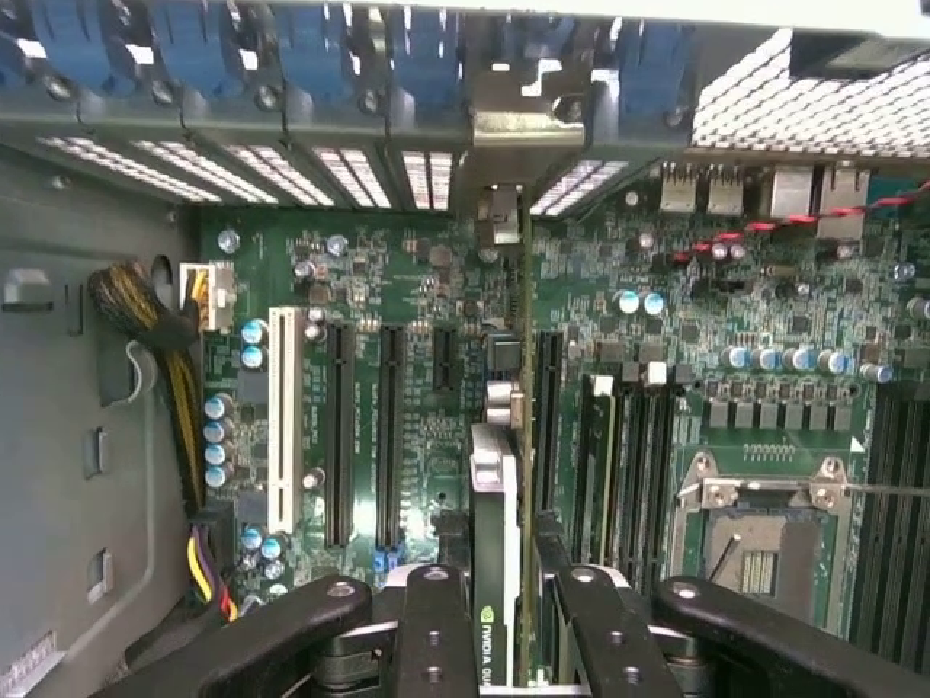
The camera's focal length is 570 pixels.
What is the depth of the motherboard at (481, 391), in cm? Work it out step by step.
True size ≈ 27.5 cm
Opposite edges: (205, 375), (874, 414)
Size in pixels = √((874 − 205)² + (414 − 375)²) = 670 px
Depth = focal length × true size ÷ size in pixels = 570 × 27.5 ÷ 670 = 23.4 cm
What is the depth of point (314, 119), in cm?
11.3
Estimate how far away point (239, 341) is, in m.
0.224
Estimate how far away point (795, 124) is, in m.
0.161
